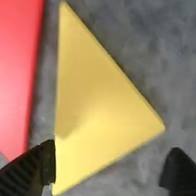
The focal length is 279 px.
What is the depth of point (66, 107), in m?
0.13
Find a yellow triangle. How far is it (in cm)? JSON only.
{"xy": [97, 102], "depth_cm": 13.1}
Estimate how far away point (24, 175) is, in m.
0.10
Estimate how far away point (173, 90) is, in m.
0.13
